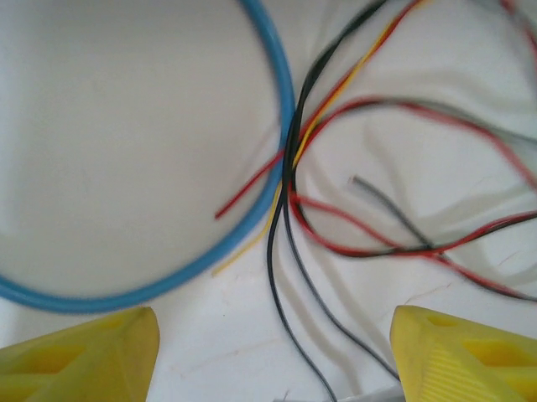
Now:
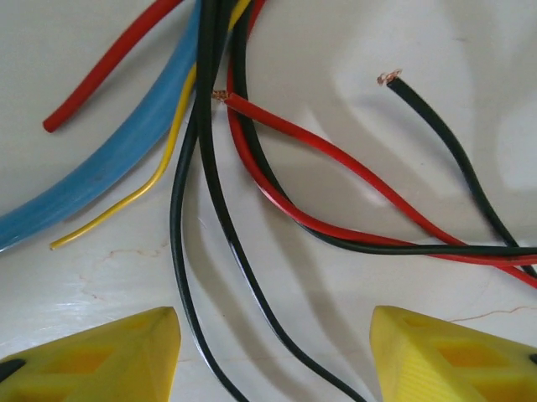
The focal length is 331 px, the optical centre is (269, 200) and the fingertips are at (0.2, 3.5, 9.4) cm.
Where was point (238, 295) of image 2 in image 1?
[301, 294]
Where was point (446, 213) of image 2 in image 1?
[393, 233]
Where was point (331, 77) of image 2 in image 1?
[330, 180]
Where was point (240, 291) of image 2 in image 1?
[301, 291]
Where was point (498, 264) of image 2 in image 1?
[425, 257]
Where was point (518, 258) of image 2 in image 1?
[433, 250]
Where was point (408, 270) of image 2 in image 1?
[382, 267]
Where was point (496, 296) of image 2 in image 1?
[433, 278]
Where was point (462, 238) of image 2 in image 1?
[404, 244]
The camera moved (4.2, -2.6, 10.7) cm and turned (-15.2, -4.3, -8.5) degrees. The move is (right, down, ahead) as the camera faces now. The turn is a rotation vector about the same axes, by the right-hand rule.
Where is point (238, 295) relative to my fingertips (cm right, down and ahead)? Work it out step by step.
Match in image 1: (301, 294)
Lens distortion: small
With the camera's turn undone = (301, 294) rotated by (15.2, 4.3, 8.5) degrees = (317, 210)
Parallax in y = 210 − 295 = -85 px
Pixels from centre = 210 − 200 = 10 px
Depth = (focal length × move down − pixels from centre × move ahead) ÷ parallax = (331 × (-2.6) − 10 × 10.7) ÷ (-85) = (-860.6 − 107) ÷ (-85) = -967.6 ÷ (-85) = 11.4 cm
Right of the camera = (x − centre x) × depth ÷ focal length = (238 − 269) × 11.4 ÷ 331 = -1.1 cm
Down from the camera = (y − centre y) × depth ÷ focal length = (295 − 200) × 11.4 ÷ 331 = 3.3 cm
From the fingertips = (right, down, depth) − fingertips = (-1.1, 3.3, 11.4) − (0.2, 3.5, 9.4) = (-1.3, -0.2, 2.0) cm
Between the fingers? no
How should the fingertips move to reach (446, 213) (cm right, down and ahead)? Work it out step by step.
Match in image 1: (393, 233)
Lens distortion: small
With the camera's turn undone = (393, 233) rotated by (15.2, 4.3, 8.5) degrees = (423, 165)
Parallax in y = 165 − 213 = -48 px
Pixels from centre = 165 − 200 = -35 px
Depth = (focal length × move down − pixels from centre × move ahead) ÷ parallax = (331 × (-2.6) − (-35) × 10.7) ÷ (-48) = (-860.6 − (-374.5)) ÷ (-48) = -486.1 ÷ (-48) = 10.1 cm
Right of the camera = (x − centre x) × depth ÷ focal length = (446 − 269) × 10.1 ÷ 331 = 5.4 cm
Down from the camera = (y − centre y) × depth ÷ focal length = (213 − 200) × 10.1 ÷ 331 = 0.4 cm
From the fingertips = (right, down, depth) − fingertips = (5.4, 0.4, 10.1) − (0.2, 3.5, 9.4) = (5.2, -3.1, 0.7) cm
Between the fingers? no
